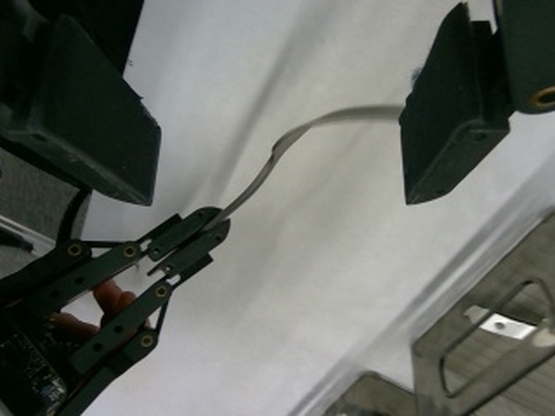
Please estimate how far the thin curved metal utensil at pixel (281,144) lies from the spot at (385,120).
6.0 cm.
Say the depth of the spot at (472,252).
22.7 cm.
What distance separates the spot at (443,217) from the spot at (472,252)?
3.3 cm.
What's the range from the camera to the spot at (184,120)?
22.5 cm.
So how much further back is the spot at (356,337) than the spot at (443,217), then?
6.2 cm.
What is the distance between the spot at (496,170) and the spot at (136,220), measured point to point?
23.3 cm.
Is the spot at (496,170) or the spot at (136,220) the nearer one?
The spot at (496,170).
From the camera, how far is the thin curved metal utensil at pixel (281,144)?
21.9 cm.
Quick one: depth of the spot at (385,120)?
20.0 cm.
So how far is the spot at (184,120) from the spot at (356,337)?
19.6 cm.
